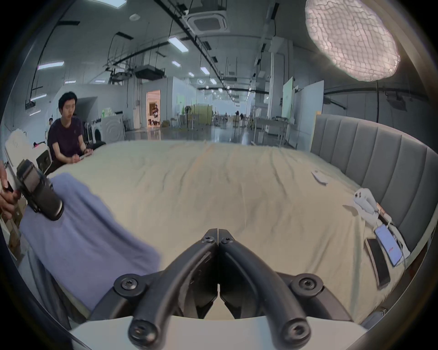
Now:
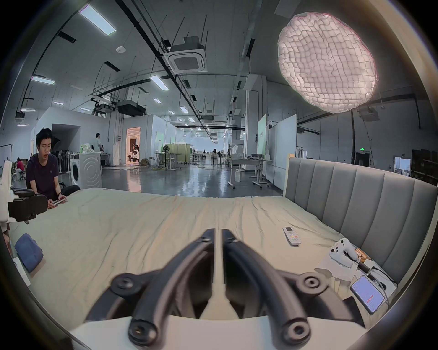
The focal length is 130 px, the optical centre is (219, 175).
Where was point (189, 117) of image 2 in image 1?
[211, 78]
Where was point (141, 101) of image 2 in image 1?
[159, 64]
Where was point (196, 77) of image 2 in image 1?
[217, 39]
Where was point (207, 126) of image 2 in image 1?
[229, 88]
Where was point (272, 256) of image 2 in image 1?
[304, 187]
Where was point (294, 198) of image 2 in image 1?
[319, 152]
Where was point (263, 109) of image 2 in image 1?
[289, 73]
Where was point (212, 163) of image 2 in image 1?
[234, 126]
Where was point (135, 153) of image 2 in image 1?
[156, 116]
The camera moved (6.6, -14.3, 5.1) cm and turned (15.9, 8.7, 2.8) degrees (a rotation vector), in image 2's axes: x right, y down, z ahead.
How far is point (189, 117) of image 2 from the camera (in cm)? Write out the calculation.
Same point in image 1: (211, 78)
Lens distortion: too large to triangulate
Depth ≈ 731.6 cm
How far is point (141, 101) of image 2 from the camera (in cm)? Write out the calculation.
Same point in image 1: (159, 64)
Lens distortion: too large to triangulate
Depth ≈ 563.7 cm
